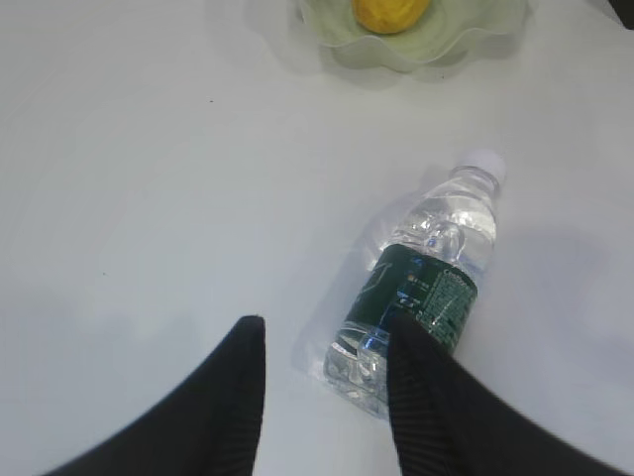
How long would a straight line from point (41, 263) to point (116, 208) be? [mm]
61 mm
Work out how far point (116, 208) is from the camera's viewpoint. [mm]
356 mm
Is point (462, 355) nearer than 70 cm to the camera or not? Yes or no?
Yes
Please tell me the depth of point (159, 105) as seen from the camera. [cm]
40.4 cm
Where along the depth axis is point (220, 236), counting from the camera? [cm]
34.3 cm
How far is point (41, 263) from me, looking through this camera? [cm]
33.7 cm
